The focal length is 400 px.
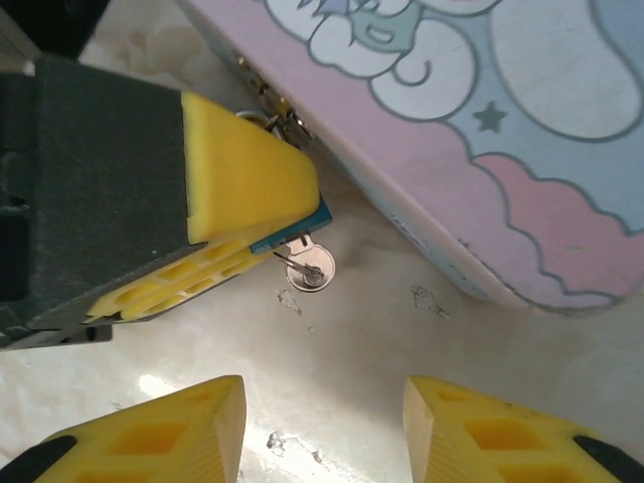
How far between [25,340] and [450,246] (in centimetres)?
9.0

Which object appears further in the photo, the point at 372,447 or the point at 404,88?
the point at 372,447

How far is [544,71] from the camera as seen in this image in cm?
7.3

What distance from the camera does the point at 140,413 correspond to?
0.073m

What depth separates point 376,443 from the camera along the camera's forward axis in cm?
14.1

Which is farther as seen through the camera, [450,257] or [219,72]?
[219,72]

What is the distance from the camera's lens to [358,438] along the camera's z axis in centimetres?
14.2

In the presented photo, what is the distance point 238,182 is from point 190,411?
4.8cm

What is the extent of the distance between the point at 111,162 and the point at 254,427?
11.3 centimetres

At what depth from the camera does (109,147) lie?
0.083 metres

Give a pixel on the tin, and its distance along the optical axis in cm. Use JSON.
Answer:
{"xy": [483, 151], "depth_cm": 7.4}

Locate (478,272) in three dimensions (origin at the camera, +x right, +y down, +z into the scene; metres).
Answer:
(0.030, 0.005, 0.076)

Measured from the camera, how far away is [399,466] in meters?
0.138

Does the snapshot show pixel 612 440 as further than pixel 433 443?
Yes

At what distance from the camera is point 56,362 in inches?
6.76

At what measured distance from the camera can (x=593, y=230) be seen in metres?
0.068

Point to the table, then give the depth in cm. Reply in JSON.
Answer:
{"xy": [403, 332], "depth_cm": 14.4}

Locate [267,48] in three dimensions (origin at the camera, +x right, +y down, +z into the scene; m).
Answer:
(-0.012, -0.043, 0.085)
